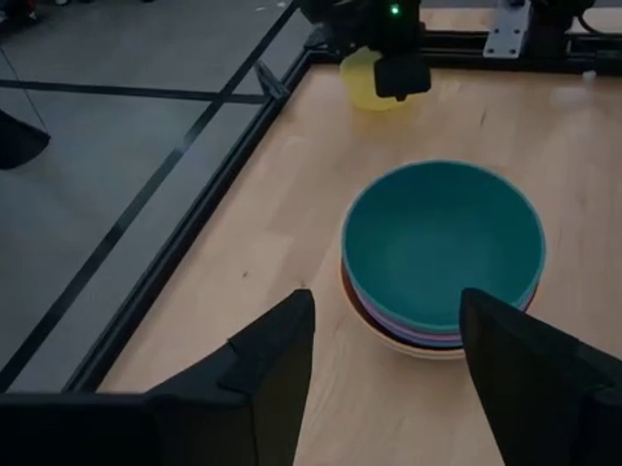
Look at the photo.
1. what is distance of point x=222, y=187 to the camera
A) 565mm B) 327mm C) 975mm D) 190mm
A
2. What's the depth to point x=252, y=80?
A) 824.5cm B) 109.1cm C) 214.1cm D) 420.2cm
C
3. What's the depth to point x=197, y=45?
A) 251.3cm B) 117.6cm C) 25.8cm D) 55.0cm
A
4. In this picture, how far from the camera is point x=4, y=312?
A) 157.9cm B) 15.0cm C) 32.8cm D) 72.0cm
A
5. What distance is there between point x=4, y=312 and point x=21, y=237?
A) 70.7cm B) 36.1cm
B
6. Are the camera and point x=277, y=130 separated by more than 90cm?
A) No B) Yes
A
